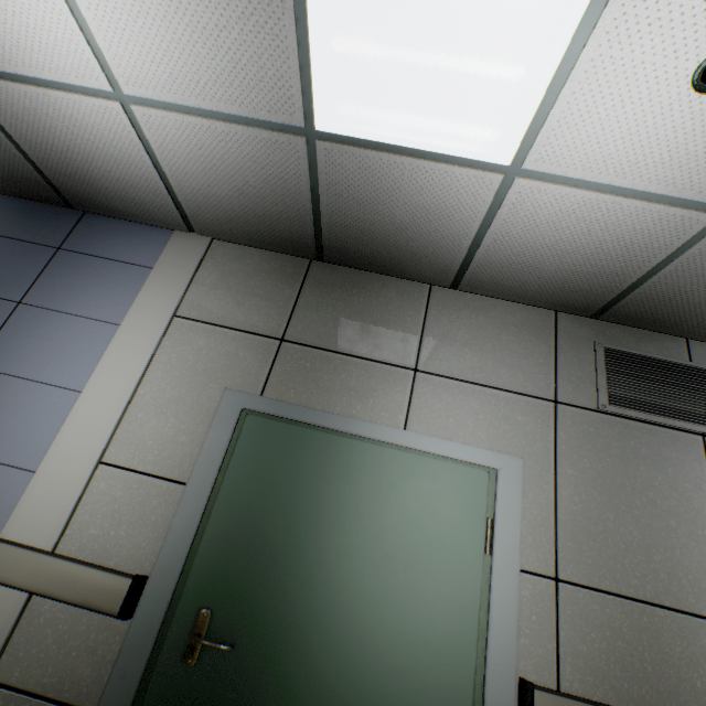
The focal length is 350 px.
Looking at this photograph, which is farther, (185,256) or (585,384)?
(185,256)

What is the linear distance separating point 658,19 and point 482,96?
0.54 m

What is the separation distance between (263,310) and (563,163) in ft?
6.22

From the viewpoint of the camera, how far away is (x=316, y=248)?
2.53 metres

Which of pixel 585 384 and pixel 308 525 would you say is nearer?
pixel 308 525

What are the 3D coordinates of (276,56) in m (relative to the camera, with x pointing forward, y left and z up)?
(1.48, 0.32, 1.24)

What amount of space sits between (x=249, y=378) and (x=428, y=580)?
153 cm

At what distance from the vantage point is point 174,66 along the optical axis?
1608mm

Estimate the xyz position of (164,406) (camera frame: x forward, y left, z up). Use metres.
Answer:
(2.18, 1.16, -0.33)

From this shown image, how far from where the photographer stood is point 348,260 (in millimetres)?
2566

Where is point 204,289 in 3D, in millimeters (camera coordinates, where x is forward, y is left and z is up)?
(2535, 1066, 456)

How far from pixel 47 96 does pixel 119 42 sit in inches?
27.3

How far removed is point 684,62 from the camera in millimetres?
1205

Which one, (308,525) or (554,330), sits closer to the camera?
(308,525)

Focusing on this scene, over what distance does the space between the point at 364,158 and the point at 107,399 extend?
6.71 feet

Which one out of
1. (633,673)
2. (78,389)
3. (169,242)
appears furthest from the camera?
(169,242)

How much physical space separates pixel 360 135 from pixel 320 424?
1.56m

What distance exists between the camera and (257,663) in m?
1.68

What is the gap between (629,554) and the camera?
1.93m

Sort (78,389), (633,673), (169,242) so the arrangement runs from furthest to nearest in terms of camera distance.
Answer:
(169,242)
(78,389)
(633,673)

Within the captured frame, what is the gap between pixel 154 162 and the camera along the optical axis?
2.17 metres

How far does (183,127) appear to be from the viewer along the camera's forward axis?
188 cm

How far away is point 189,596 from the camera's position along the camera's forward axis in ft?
5.84
